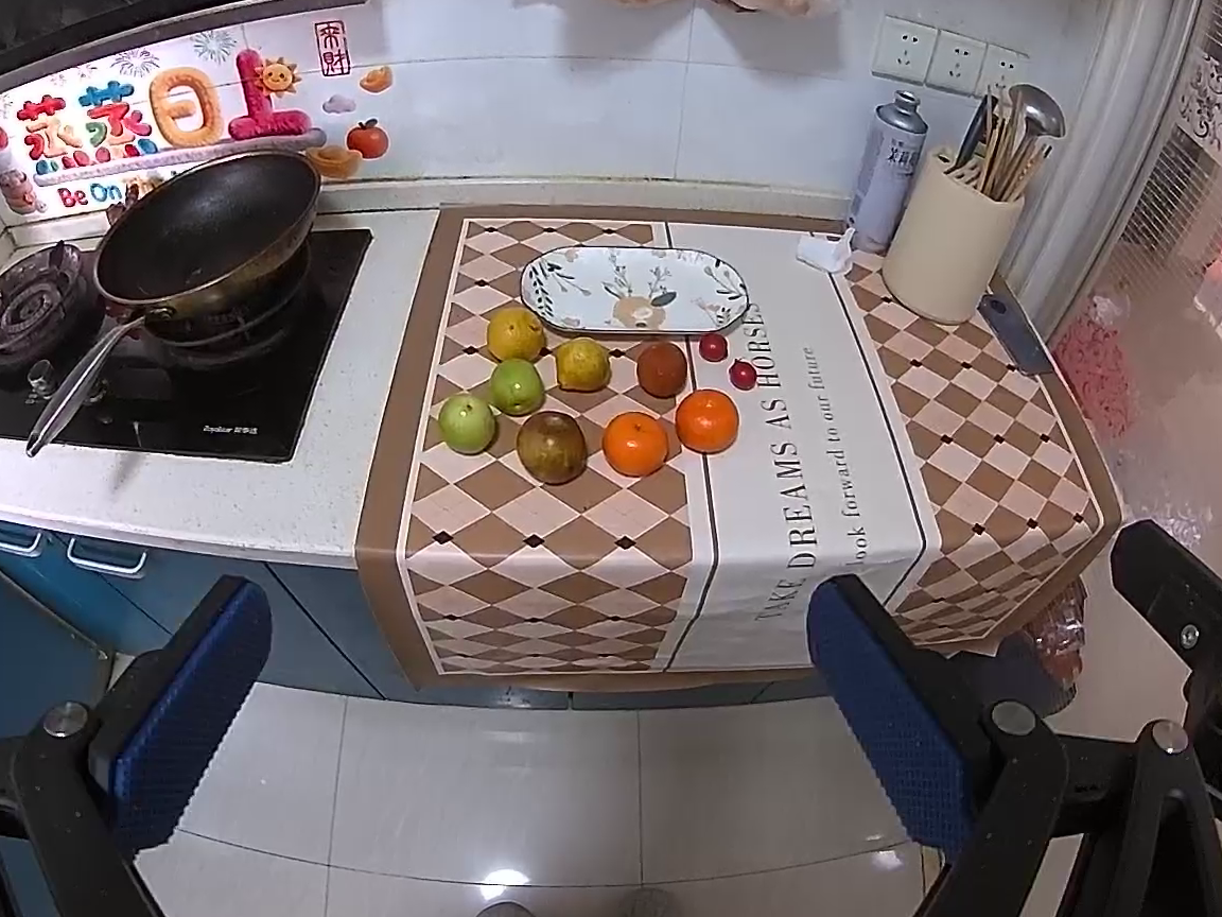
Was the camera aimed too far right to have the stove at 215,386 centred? Yes
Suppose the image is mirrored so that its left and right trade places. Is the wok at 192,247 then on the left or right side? Right
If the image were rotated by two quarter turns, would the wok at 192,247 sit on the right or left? Right
